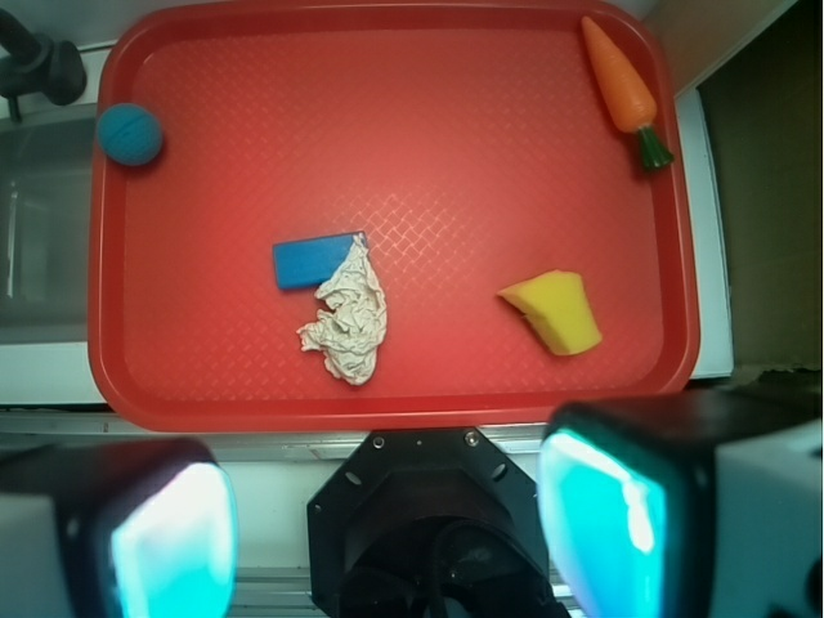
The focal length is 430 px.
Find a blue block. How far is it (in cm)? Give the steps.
Pixel: (314, 260)
Opposite edges: (274, 268), (344, 258)
Apparent size = √((344 − 274)² + (268 − 258)²) = 71 px
Actual size ≈ 4.6 cm
Distance = focal length × actual size ÷ apparent size = 430 × 4.6 ÷ 71 = 27.9 cm
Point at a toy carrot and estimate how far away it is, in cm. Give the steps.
Pixel: (622, 86)
Opposite edges: (604, 102), (644, 83)
Apparent size = √((644 − 604)² + (102 − 83)²) = 44 px
Actual size ≈ 2.9 cm
Distance = focal length × actual size ÷ apparent size = 430 × 2.9 ÷ 44 = 28.3 cm
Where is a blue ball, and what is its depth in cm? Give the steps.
Pixel: (129, 134)
Opposite edges: (97, 134), (162, 134)
Apparent size = 162 − 97 = 65 px
Actual size ≈ 4.0 cm
Distance = focal length × actual size ÷ apparent size = 430 × 4.0 ÷ 65 = 26.5 cm
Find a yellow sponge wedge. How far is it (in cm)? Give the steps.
Pixel: (558, 312)
Opposite edges: (536, 277), (566, 355)
Apparent size = √((566 − 536)² + (355 − 277)²) = 84 px
Actual size ≈ 5.4 cm
Distance = focal length × actual size ÷ apparent size = 430 × 5.4 ÷ 84 = 27.6 cm
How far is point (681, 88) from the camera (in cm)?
27.9
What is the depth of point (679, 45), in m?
0.271
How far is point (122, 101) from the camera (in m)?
0.284
